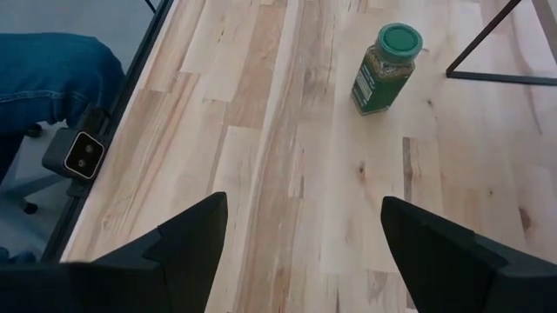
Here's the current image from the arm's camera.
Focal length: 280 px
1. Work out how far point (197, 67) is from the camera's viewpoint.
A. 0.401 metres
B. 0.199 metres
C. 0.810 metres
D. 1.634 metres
A. 0.401 metres
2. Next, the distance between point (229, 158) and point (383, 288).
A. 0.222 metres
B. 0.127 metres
A. 0.222 metres
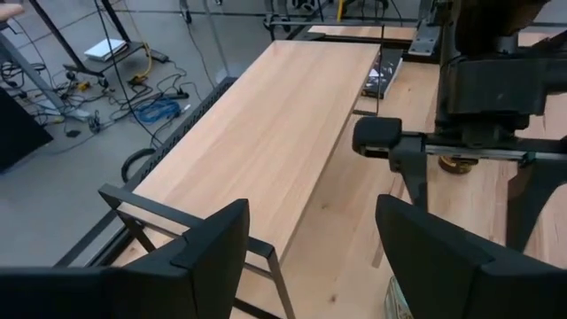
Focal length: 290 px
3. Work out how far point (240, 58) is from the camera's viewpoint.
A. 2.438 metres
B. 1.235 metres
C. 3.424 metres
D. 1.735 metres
A. 2.438 metres
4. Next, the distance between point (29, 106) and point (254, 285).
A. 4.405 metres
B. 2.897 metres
B. 2.897 metres
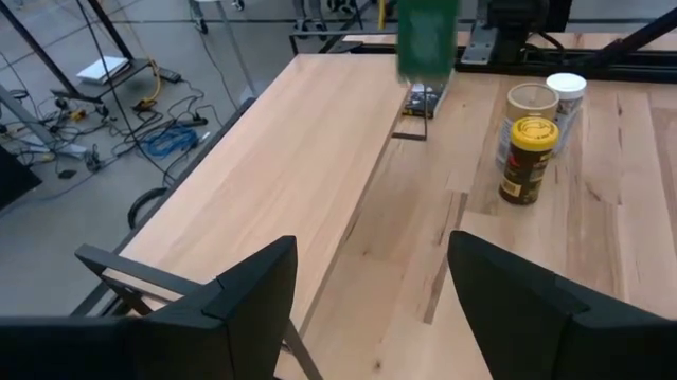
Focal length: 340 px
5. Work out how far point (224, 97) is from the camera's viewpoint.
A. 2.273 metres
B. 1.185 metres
A. 2.273 metres
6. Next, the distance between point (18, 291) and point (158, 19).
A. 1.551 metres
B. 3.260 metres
B. 3.260 metres
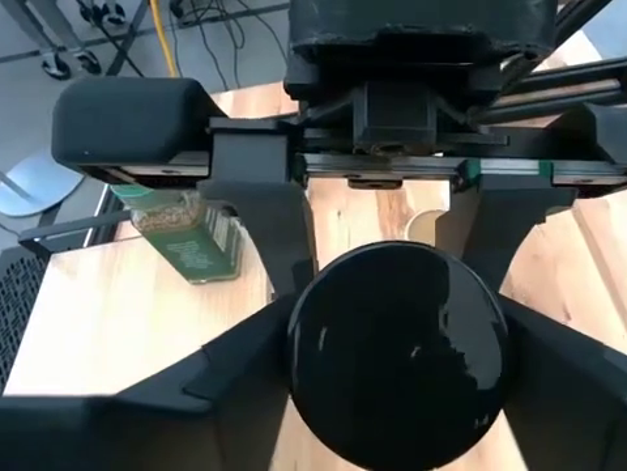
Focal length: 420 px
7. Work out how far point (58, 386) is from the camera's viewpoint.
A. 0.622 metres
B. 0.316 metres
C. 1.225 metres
B. 0.316 metres
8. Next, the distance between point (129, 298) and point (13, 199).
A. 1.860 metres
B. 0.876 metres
A. 1.860 metres
